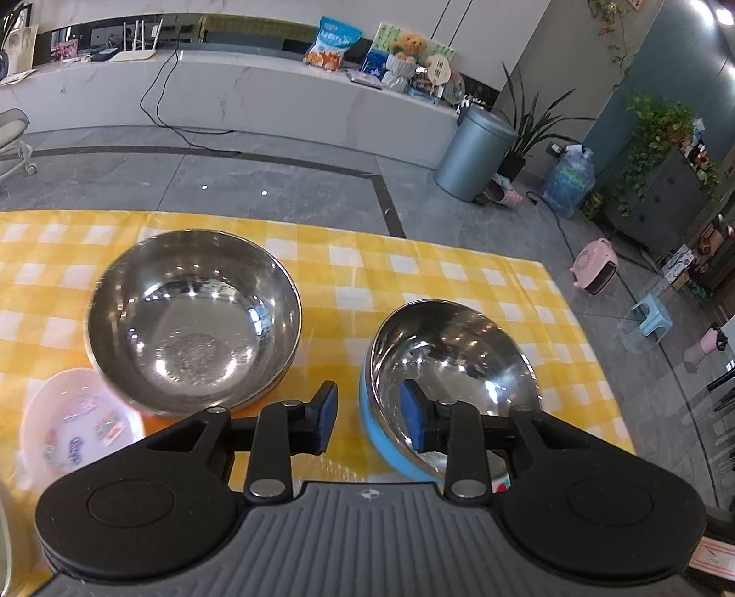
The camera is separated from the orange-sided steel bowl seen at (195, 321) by 7.6 inches.
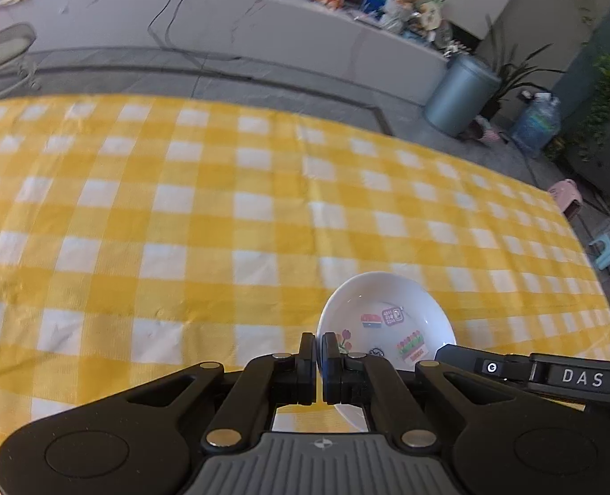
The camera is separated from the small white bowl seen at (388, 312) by 7.2 inches.
